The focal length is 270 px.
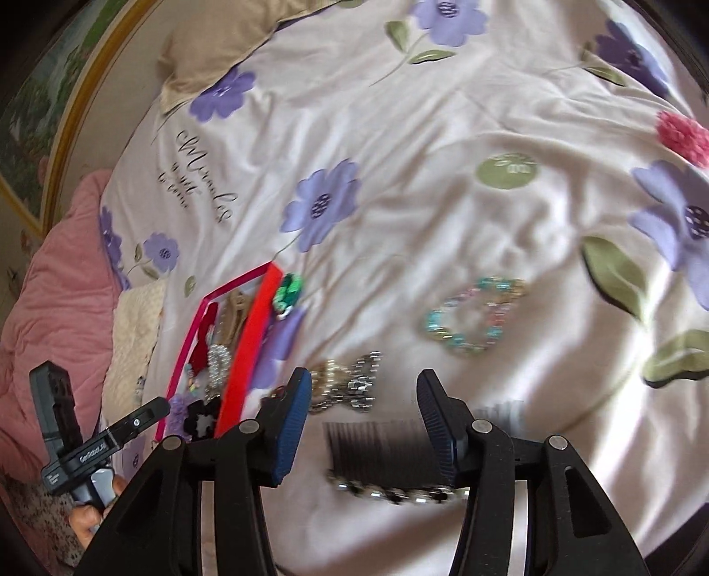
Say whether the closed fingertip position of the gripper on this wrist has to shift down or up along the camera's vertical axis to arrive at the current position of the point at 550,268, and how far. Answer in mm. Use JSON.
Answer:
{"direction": "up", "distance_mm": 62}

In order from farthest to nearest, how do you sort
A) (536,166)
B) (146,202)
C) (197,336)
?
1. (146,202)
2. (197,336)
3. (536,166)

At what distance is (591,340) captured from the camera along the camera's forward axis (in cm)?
11.0

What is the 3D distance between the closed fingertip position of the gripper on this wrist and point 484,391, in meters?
0.069

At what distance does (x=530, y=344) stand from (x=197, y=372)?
1.414 ft

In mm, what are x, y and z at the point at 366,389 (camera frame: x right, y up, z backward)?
(4, -65, -200)

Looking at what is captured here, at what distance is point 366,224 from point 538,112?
0.975ft

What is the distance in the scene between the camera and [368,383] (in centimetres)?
20.2

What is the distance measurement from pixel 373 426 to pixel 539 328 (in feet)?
0.376

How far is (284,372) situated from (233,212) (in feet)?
1.334

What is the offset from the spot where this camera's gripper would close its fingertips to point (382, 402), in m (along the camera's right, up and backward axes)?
(0.015, -0.034, -0.057)

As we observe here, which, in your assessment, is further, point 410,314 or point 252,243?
point 252,243

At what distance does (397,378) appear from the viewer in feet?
0.621

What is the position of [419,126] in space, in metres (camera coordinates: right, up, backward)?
(0.090, 0.269, -0.345)

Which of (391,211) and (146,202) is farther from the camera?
(146,202)

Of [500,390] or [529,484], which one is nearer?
[529,484]

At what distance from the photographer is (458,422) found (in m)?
0.079

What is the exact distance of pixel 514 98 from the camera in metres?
0.272

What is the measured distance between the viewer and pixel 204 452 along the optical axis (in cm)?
6.6

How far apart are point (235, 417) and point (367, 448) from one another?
0.182 metres

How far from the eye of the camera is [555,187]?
0.184 metres

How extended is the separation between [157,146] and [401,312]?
659mm

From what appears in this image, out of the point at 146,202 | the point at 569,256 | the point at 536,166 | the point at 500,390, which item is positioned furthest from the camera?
the point at 146,202

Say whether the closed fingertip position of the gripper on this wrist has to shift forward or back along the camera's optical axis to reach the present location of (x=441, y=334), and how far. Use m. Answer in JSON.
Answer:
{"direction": "forward", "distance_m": 0.060}

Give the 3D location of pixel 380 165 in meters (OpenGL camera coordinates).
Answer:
(0.029, 0.201, -0.359)

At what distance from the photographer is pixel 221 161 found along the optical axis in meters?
0.468

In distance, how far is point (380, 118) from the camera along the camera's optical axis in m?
0.397
